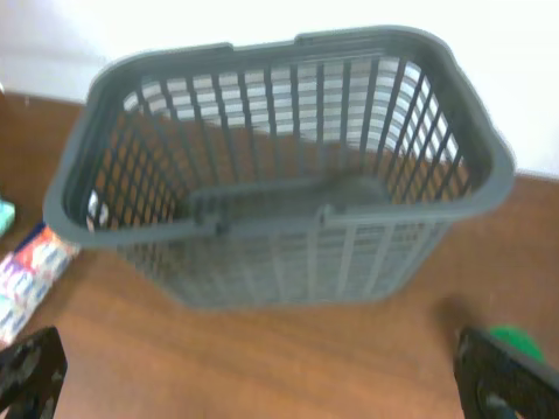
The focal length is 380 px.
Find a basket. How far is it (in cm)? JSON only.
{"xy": [280, 163], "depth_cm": 64.5}
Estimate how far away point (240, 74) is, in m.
0.517
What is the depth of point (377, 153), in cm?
62.3
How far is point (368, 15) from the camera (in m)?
0.548
